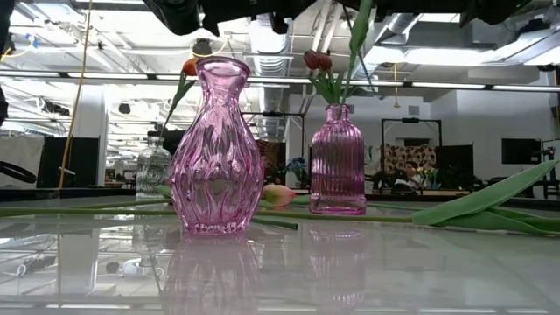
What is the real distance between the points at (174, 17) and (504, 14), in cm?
47.7
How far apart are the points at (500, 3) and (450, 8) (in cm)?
6.0
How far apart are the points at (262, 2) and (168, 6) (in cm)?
13.9
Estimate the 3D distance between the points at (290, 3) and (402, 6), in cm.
18.2
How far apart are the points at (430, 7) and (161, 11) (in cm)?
40.0
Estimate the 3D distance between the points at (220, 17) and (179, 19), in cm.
6.3
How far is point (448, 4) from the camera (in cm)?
41.5
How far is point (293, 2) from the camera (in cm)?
49.1
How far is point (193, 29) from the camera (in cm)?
46.2
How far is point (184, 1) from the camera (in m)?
0.41
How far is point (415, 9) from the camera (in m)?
0.43
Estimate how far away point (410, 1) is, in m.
0.42
